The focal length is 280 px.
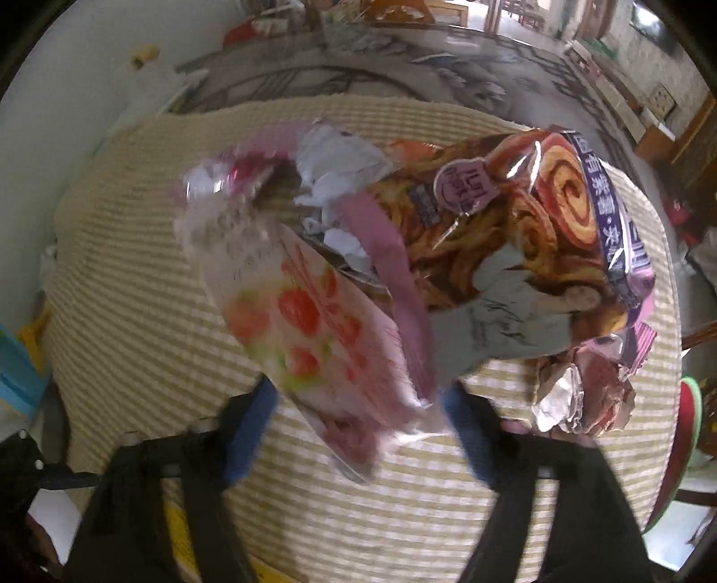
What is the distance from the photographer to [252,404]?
0.279ft

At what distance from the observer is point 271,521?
0.122m

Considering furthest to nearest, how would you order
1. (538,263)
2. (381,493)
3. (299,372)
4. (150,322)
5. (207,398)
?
(150,322) → (207,398) → (381,493) → (299,372) → (538,263)

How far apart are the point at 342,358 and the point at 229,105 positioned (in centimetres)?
33.7

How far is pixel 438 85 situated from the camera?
0.703 ft

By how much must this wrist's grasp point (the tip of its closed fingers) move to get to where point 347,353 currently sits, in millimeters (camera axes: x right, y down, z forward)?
(-5, -17, -25)

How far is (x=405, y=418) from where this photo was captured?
9.9 centimetres

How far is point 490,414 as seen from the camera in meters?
0.079

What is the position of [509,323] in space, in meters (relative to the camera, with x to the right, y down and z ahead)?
(0.044, 0.006, 0.073)

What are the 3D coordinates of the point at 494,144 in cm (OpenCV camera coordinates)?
(4.0, -4.6, 6.4)

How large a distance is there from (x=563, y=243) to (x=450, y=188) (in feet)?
0.130

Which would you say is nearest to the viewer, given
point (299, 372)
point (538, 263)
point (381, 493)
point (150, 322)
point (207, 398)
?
point (538, 263)

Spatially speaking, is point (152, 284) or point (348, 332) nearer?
point (348, 332)

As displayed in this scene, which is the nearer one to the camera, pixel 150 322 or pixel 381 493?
pixel 381 493

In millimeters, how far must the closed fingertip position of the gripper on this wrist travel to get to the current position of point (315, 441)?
47

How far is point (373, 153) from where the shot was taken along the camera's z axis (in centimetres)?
12.5

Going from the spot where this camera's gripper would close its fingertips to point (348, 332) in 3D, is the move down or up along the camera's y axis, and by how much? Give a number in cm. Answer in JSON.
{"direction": "up", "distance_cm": 2.5}

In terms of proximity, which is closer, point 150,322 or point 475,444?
point 475,444

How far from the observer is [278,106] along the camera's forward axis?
0.222 m

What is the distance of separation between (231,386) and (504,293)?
151 mm

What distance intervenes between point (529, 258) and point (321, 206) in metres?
0.094

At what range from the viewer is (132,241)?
19.7 centimetres

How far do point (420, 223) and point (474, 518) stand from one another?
15.8 cm

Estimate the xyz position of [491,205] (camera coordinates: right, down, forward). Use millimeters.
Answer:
(40, -29, 72)

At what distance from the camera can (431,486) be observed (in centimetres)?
12.1

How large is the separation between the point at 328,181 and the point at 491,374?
130 mm

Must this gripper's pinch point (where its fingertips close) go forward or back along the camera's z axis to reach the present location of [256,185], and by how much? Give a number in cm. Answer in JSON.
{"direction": "forward", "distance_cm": 4.2}
